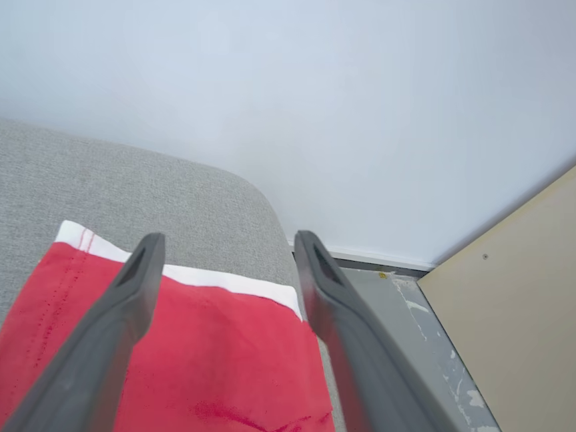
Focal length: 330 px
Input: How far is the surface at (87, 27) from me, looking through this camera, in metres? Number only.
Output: 0.377
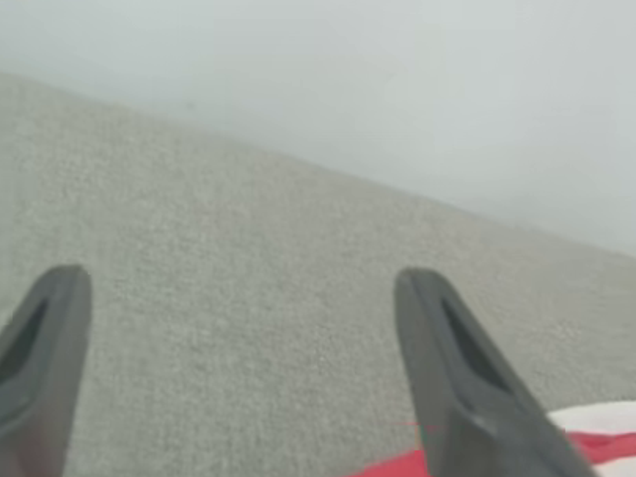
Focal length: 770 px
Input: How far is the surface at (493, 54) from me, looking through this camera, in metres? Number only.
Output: 0.550
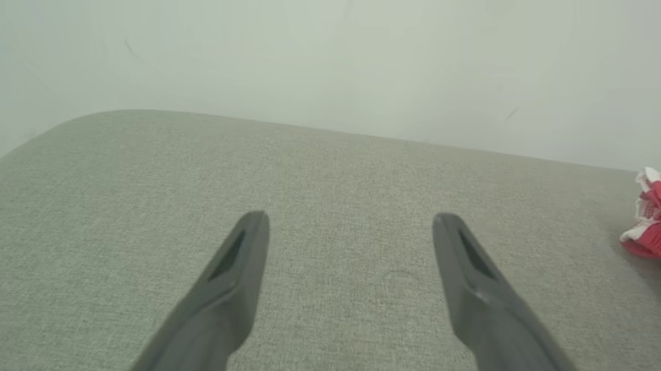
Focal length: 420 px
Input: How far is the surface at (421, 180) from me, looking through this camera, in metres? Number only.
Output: 0.375
